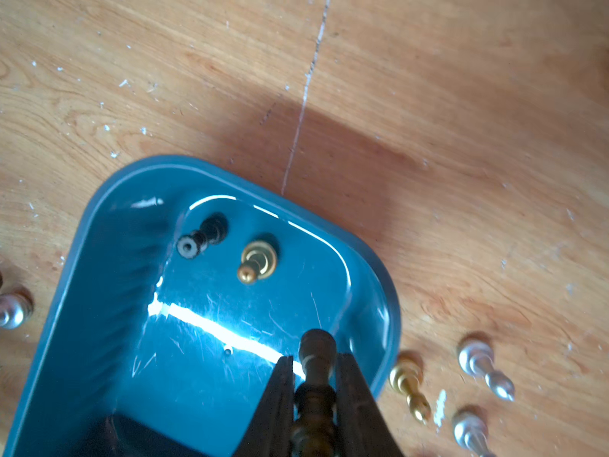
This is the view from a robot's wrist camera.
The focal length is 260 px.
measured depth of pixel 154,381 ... 21.0cm
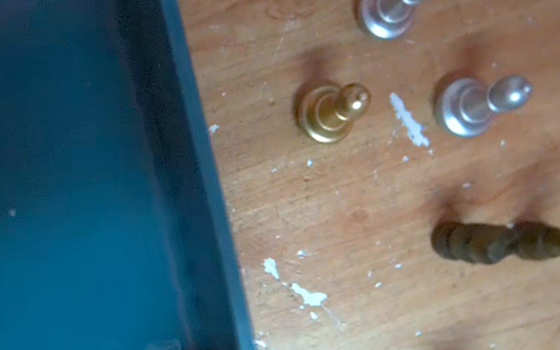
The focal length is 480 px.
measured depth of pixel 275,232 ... 22.9cm
